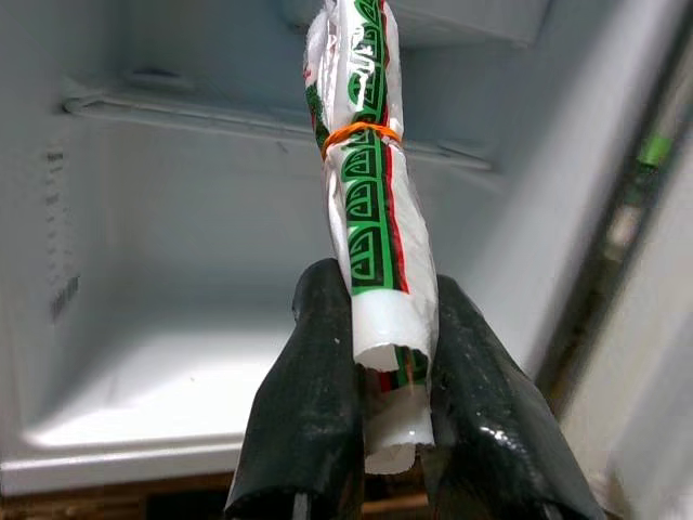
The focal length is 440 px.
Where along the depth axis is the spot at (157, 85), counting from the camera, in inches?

17.0 in.

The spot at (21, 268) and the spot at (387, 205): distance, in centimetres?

26.0 cm.

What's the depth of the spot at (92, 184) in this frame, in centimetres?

35.0 cm.

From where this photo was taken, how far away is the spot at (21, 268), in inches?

9.9 in.

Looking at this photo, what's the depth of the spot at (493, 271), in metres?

0.382 m.

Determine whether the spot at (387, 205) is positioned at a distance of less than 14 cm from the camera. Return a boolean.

True

